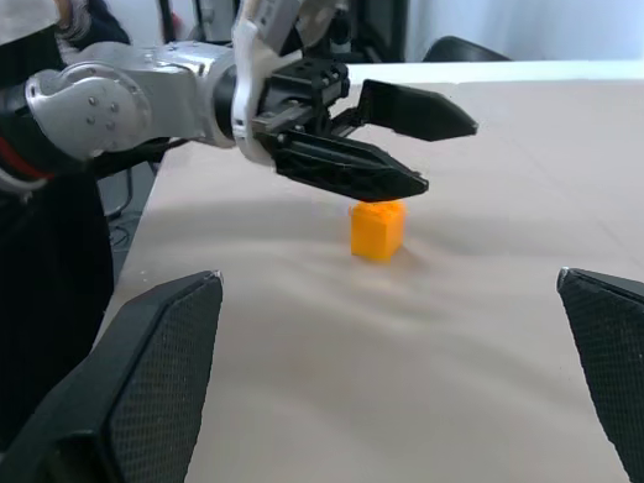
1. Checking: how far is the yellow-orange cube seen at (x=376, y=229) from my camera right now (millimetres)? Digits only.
340
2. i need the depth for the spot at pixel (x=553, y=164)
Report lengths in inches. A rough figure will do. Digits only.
19
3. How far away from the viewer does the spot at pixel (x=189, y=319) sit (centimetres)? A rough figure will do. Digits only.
8
